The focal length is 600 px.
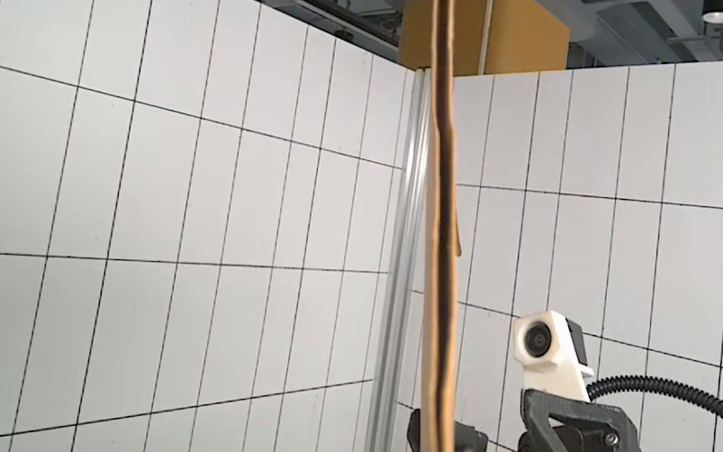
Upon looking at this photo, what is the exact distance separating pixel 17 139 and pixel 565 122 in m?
0.636

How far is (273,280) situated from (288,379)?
0.443 ft

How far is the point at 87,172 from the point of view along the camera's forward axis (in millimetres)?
644

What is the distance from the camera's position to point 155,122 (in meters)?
0.686

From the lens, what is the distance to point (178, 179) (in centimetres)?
71.6

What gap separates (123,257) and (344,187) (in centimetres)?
32.8

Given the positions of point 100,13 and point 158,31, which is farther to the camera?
point 158,31

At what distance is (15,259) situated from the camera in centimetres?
61.1

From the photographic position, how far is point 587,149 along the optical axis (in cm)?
77.4

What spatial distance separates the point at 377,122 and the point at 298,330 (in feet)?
1.028

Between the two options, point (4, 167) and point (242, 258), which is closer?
point (4, 167)

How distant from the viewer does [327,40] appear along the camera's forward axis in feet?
2.771

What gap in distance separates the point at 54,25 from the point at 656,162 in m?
0.676

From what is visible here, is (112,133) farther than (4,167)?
Yes

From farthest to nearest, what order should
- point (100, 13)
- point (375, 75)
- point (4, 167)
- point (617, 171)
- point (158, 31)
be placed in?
point (375, 75) > point (617, 171) > point (158, 31) > point (100, 13) > point (4, 167)

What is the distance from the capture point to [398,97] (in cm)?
96.5

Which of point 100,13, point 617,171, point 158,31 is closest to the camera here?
point 100,13

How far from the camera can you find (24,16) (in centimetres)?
58.4

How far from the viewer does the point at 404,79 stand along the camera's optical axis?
97.3 centimetres

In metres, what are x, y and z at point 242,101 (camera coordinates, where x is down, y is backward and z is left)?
(-0.148, -0.760, 0.143)

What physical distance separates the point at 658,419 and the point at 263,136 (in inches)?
22.73

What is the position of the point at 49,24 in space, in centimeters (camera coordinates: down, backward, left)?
(-18.4, -60.0, 29.5)

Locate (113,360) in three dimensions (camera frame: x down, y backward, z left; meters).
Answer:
(0.130, -0.690, 0.257)
